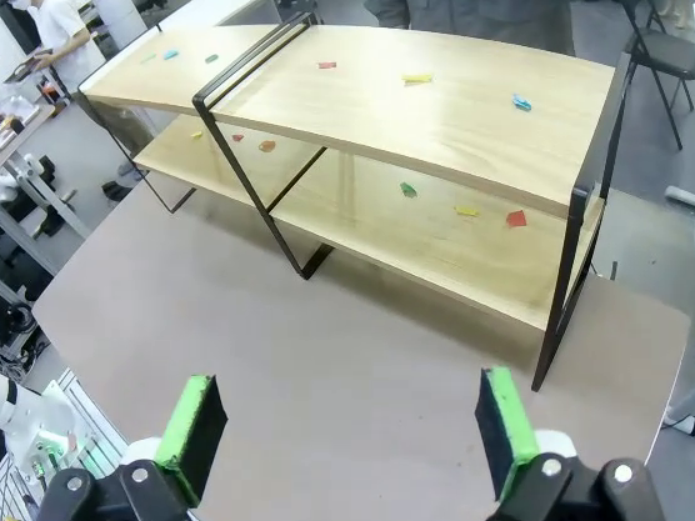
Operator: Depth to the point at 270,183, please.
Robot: 65.4cm
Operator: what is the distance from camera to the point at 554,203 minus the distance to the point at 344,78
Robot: -14.6cm
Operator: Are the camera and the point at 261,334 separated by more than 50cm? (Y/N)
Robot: Y
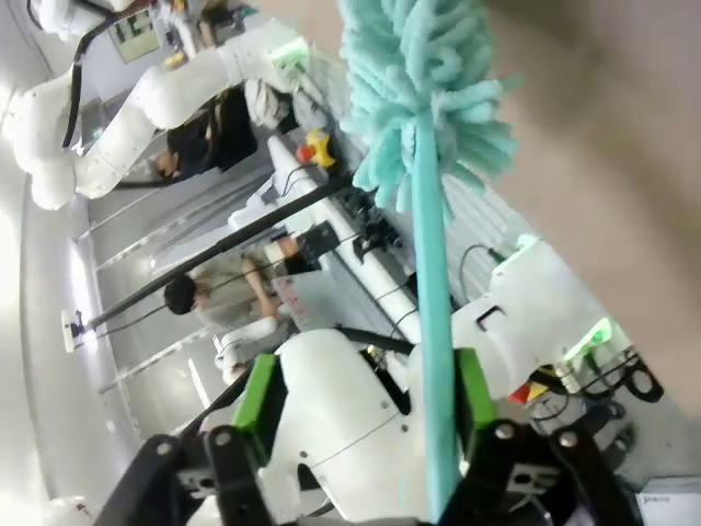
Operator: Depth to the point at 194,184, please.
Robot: 394.4cm
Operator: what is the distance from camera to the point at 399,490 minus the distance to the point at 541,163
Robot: 7.2cm
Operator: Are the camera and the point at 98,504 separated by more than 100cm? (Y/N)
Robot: Y
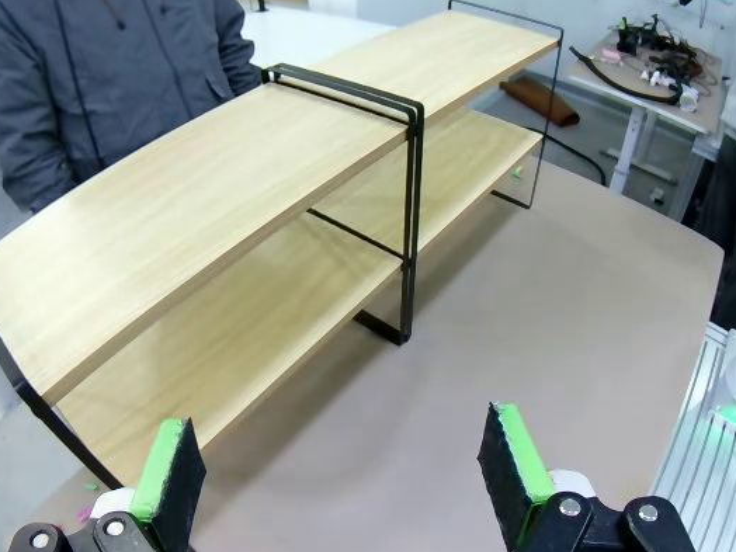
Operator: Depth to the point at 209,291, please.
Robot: 57.1cm
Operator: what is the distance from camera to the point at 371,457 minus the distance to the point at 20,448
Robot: -78.1cm
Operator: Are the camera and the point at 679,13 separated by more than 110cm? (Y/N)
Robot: Y
